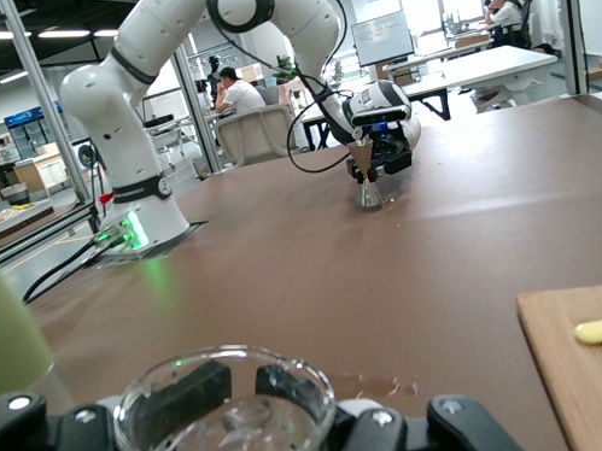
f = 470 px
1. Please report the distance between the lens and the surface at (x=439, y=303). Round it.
53 cm.
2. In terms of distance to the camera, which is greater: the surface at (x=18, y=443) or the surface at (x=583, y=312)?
The surface at (x=583, y=312).
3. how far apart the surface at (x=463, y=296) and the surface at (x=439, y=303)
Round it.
3 cm.
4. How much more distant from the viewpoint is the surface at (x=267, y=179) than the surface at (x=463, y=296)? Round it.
83 cm.
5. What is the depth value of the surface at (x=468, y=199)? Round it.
80 cm.
